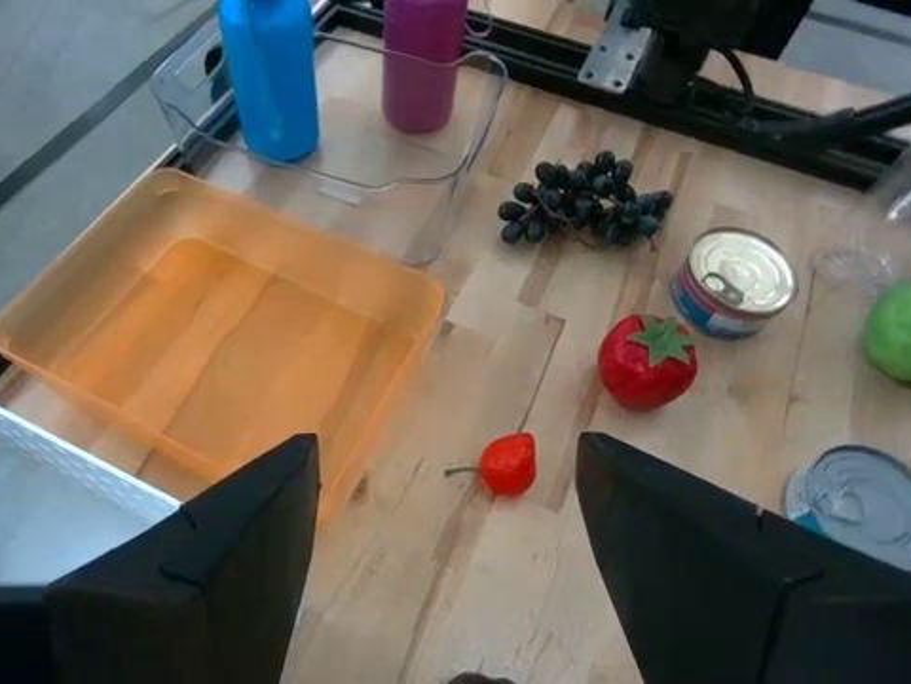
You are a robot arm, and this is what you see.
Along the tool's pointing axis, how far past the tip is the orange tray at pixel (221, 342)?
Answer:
Approximately 348 mm.
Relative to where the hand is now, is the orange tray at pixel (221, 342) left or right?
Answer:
Left.
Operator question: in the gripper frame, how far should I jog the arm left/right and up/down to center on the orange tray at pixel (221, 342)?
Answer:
Left 146 mm and down 102 mm.
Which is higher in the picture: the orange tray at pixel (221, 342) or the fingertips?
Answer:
The orange tray at pixel (221, 342).
